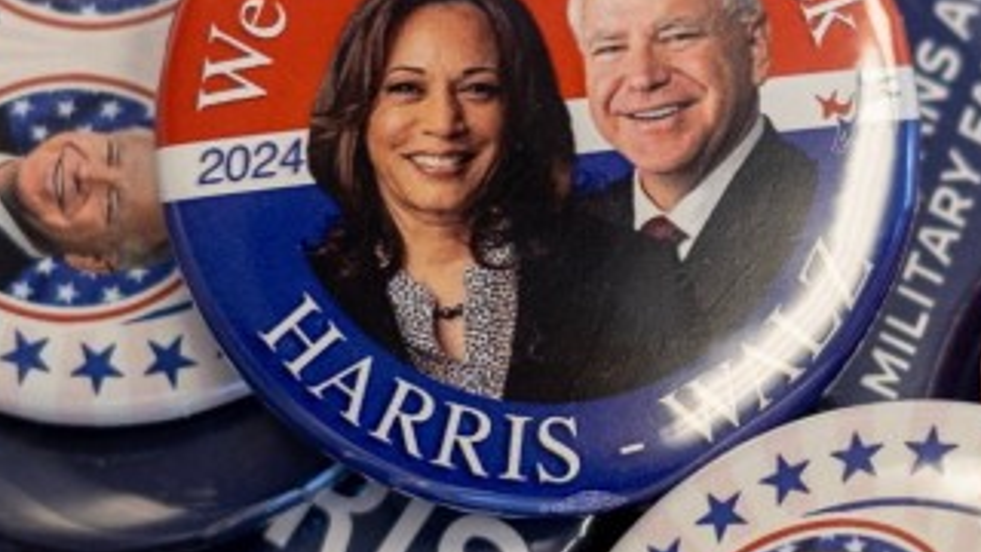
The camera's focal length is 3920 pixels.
distance camera the circular photo badge at x=534, y=133
Answer in a sentence.
Answer:
Its depth is about 29.0 centimetres.
Estimate the distance between the camera and the surface at x=44, y=53. Tell me briefly.
Answer:
About 30.0 centimetres from the camera.
Q: distance between the surface at x=924, y=280 and the surface at x=216, y=483? Tell me briefly.
Answer:
Approximately 5.8 centimetres.
